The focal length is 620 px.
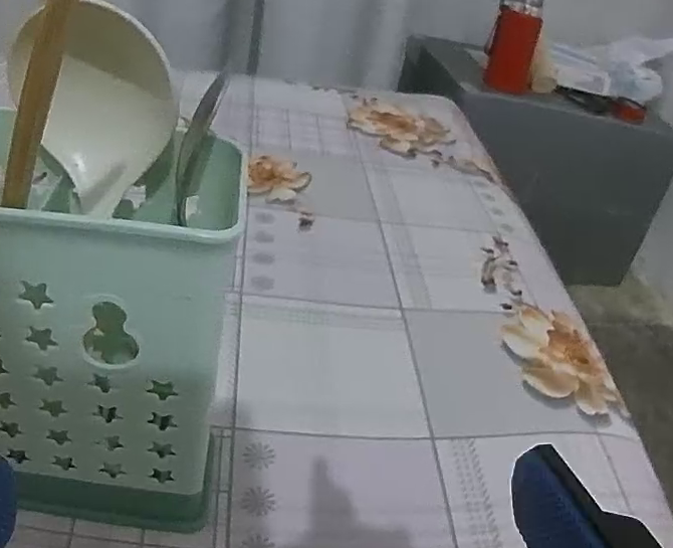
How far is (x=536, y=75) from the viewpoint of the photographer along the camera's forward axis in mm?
1070

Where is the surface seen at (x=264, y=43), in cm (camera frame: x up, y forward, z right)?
(40.5, 102.8, -12.0)

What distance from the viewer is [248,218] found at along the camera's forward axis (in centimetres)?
41.4

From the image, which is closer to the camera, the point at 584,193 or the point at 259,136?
the point at 259,136

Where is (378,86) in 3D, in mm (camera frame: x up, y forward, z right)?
(352, 1131, 83)

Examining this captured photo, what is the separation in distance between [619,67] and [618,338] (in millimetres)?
575

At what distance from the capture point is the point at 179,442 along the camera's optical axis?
19.2cm

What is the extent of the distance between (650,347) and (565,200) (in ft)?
1.256

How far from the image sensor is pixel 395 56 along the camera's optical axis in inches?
43.42

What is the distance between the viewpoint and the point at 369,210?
1.484 ft

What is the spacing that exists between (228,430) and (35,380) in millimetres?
114

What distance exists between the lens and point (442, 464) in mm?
276

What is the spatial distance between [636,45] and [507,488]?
1.277 metres

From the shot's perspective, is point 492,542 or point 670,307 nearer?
point 492,542

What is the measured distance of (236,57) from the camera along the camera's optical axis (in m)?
1.078

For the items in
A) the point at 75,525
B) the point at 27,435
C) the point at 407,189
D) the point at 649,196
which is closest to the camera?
the point at 27,435

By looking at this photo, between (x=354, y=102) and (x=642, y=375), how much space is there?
873mm

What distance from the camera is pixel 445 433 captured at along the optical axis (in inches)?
11.47

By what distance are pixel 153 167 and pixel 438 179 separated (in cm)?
37.3

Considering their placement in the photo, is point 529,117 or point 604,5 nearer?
point 529,117

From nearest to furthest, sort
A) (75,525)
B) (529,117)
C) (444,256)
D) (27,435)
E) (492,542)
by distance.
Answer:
(27,435) → (75,525) → (492,542) → (444,256) → (529,117)

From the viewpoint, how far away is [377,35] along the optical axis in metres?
1.067

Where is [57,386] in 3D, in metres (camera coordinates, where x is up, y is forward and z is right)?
(-0.034, 0.172, -0.084)
